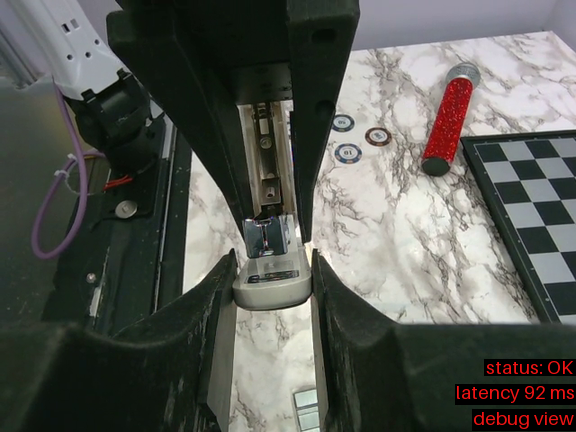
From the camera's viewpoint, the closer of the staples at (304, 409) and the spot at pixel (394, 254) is the staples at (304, 409).
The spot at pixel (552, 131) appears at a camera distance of 50.3 centimetres.
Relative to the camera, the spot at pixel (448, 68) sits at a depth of 63.8 centimetres.
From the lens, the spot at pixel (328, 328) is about 8.7 centimetres away.
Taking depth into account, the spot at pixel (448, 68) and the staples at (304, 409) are 61.1 centimetres apart.
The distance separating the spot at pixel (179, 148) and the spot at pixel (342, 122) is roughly 26.1 centimetres.
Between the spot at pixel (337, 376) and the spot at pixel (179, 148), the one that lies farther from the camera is the spot at pixel (179, 148).
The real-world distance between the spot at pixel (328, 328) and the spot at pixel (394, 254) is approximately 35.9 centimetres.
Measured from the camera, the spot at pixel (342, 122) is 56.5 centimetres away.
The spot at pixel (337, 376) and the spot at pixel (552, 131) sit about 58.8 centimetres from each other.
